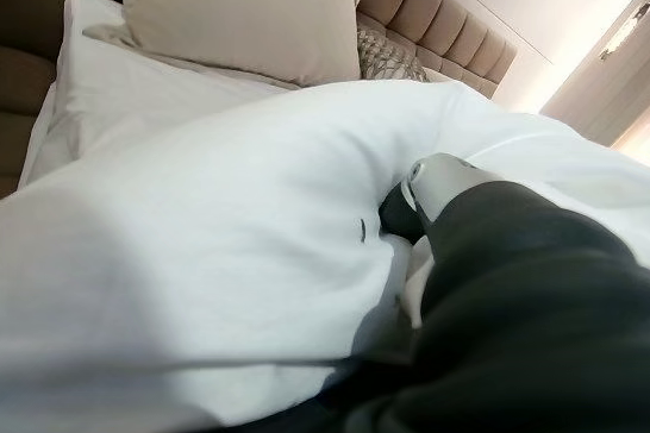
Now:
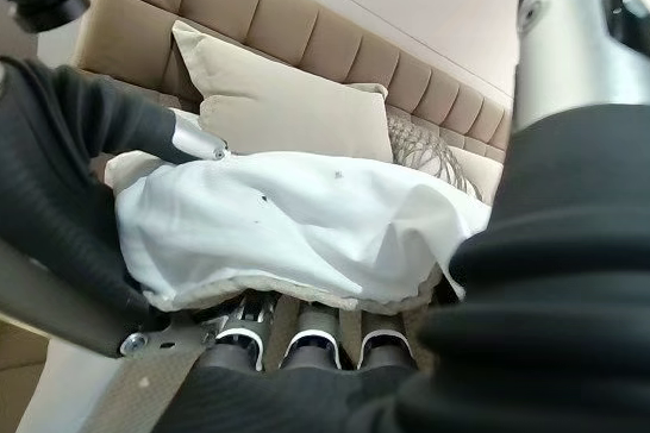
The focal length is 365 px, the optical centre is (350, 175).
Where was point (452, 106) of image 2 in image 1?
[433, 21]
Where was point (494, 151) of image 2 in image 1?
[471, 76]
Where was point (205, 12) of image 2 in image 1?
out of view
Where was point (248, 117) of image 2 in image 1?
[182, 9]
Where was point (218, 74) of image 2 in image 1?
out of view
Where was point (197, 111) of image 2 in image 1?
out of view
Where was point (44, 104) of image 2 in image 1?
out of view
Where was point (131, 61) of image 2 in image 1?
out of view
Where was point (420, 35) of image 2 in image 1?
out of view
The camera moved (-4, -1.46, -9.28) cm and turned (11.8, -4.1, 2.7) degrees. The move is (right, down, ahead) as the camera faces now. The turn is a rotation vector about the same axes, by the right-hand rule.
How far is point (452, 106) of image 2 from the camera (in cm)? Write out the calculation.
In image 1: (433, 21)
Lens distortion: small
Without the rotation = (433, 21) rotated by (-11.8, 4.1, -2.7) degrees = (450, 98)
Parallax in y = 98 − 106 = -8 px, too small to triangulate
Estimated depth ≈ 159.2 cm
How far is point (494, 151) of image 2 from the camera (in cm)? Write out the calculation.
In image 1: (471, 76)
Lens distortion: small
Without the rotation = (471, 76) rotated by (-11.8, 4.1, -2.7) degrees = (493, 146)
Parallax in y = 146 − 151 = -5 px, too small to triangulate
Estimated depth ≈ 181.3 cm
